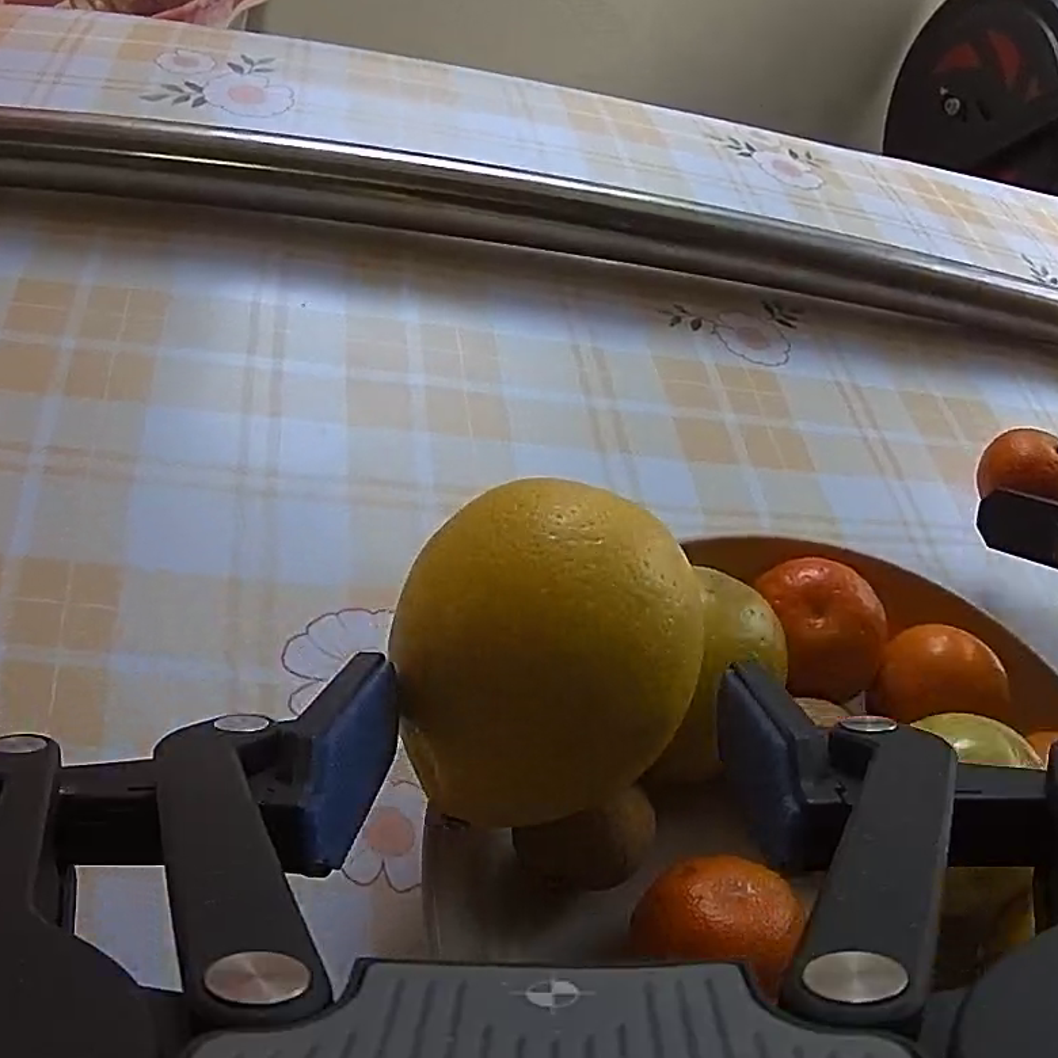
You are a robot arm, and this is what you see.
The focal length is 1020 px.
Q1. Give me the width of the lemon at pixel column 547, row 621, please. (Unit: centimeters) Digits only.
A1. 4.5

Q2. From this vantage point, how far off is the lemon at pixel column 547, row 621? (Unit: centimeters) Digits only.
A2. 13.5

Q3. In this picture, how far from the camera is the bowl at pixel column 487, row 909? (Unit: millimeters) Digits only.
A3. 177

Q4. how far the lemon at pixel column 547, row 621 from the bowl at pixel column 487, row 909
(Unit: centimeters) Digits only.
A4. 7.8

